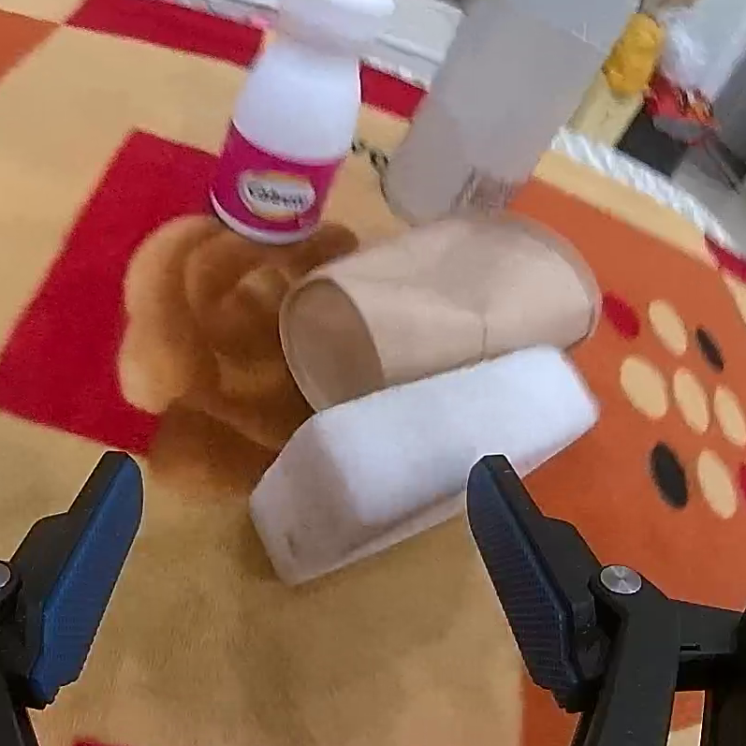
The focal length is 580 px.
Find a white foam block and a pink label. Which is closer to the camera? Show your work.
White foam block: at (423, 453), depth ~ 12.0 cm
Pink label: at (278, 189), depth ~ 21.6 cm
Depths: 12.0 < 21.6
Answer: white foam block
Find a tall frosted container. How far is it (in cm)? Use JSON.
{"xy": [507, 88], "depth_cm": 21.8}
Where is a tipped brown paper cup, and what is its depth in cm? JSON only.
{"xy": [433, 301], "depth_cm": 16.3}
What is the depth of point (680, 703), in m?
0.148
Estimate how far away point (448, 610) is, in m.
0.157
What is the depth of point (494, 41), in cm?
20.9
